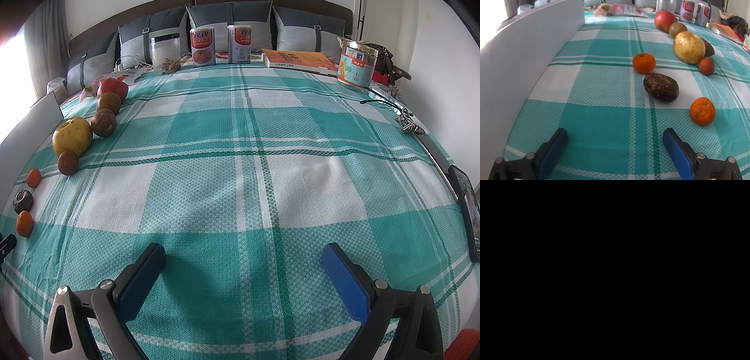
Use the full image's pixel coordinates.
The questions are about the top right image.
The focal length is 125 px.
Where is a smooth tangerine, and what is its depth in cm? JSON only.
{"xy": [644, 63], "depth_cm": 16.2}
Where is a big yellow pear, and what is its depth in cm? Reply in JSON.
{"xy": [689, 47], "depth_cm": 16.8}
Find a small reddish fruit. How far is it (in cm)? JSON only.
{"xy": [706, 65], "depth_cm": 16.0}
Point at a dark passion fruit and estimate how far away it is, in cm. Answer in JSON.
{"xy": [709, 48], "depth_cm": 19.3}
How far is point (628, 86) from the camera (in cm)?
15.8
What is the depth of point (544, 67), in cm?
18.4
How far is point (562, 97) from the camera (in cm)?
14.6
